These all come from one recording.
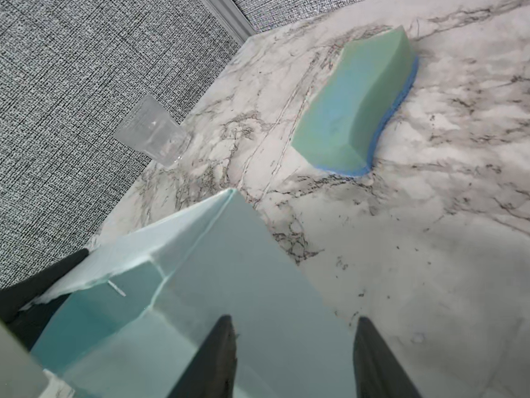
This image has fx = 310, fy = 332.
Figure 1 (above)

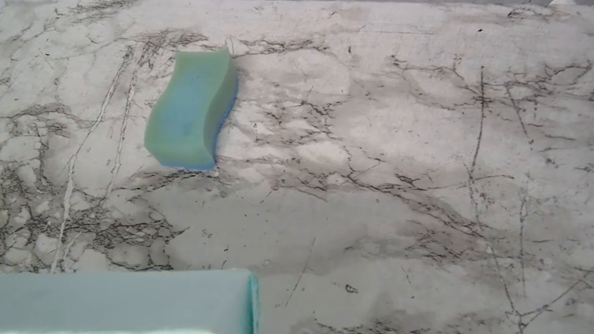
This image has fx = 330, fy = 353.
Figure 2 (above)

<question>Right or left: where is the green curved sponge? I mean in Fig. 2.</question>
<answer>left</answer>
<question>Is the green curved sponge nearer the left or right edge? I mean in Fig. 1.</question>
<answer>right</answer>
